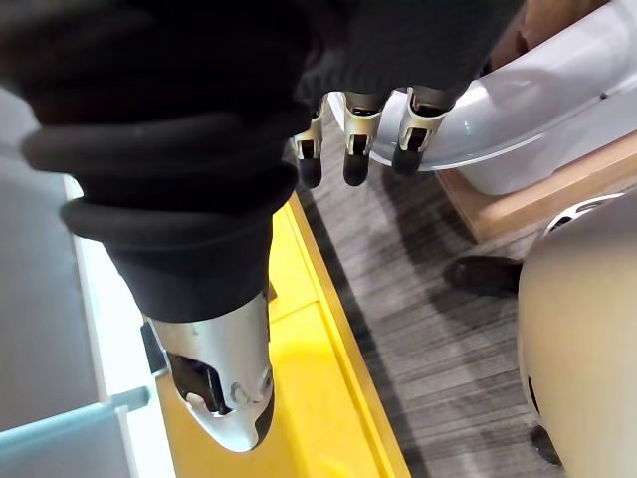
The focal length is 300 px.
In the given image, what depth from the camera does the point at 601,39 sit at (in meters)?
0.152

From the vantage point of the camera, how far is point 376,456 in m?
0.432

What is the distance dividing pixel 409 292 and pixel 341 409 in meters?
0.293

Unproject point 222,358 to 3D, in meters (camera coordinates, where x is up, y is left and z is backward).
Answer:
(-0.027, 0.022, -0.074)

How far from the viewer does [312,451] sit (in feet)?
1.488

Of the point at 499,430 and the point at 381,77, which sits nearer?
the point at 381,77

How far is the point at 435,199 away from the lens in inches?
24.51

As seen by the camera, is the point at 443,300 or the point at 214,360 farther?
the point at 443,300

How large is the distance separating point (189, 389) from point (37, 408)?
908mm

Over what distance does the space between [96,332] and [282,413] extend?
672 millimetres

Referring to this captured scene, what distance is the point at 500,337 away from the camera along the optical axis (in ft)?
1.812

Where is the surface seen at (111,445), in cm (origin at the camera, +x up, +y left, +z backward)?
(-49.7, 50.3, -76.1)

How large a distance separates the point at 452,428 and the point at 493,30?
68.6cm

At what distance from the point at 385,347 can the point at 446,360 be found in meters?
0.121

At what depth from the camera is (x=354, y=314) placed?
2.282 ft

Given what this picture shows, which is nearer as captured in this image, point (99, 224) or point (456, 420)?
point (99, 224)

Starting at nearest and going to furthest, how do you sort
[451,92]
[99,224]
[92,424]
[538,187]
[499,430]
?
[99,224] < [451,92] < [538,187] < [499,430] < [92,424]

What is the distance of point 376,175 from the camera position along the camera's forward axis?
0.695m

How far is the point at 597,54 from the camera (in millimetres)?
153

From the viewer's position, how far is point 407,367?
627 millimetres

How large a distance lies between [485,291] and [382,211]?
0.259 metres

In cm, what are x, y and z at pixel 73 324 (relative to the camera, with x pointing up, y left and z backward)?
(-20.3, 64.6, -82.2)

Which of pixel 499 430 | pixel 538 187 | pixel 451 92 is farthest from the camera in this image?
pixel 499 430
